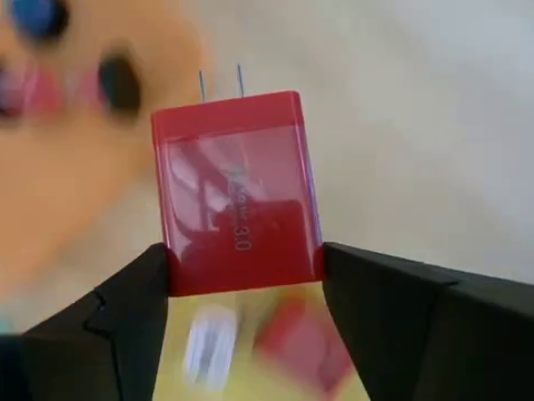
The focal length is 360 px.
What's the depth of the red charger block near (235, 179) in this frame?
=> Depth: 10.3 centimeters.
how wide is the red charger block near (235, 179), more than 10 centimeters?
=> no
